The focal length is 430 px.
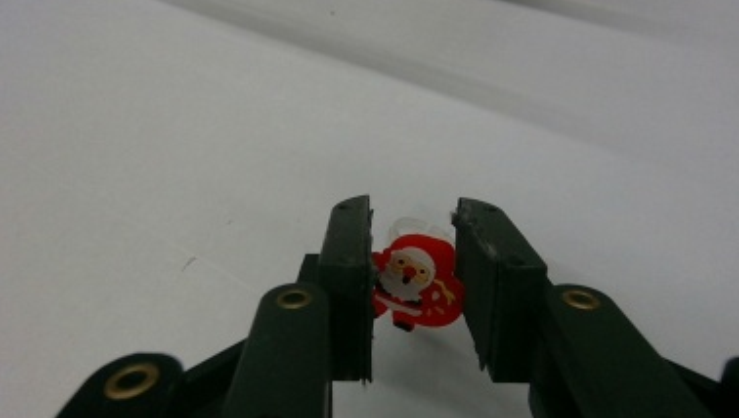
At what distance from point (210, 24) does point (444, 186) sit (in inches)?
5.99

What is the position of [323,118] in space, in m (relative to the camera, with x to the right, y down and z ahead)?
(-0.019, -0.037, 0.174)

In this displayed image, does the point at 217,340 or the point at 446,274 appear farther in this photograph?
the point at 217,340

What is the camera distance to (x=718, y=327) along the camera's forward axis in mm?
118

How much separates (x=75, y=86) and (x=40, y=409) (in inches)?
5.69

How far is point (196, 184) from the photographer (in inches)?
6.42

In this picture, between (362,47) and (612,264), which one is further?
(362,47)

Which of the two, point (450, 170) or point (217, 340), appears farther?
point (450, 170)

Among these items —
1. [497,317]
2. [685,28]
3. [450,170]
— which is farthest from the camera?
[685,28]

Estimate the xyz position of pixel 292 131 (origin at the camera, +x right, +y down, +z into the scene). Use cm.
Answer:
(-3.1, -3.1, 17.2)

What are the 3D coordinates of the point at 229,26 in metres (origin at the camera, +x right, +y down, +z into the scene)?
(-0.070, -0.092, 0.213)

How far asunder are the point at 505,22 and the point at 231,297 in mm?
167

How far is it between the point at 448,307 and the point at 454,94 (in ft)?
0.357

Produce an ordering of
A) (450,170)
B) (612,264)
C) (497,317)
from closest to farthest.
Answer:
(497,317) < (612,264) < (450,170)

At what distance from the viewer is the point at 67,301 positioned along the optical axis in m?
0.143

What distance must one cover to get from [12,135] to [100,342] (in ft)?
0.380

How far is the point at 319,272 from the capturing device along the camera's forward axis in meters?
0.074

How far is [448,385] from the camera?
0.117 m

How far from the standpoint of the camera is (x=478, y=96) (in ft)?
0.564

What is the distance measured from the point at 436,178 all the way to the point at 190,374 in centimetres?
10.9

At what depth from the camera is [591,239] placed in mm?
135

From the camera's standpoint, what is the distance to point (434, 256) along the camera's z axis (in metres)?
0.092

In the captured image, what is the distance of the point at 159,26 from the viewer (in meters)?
0.220
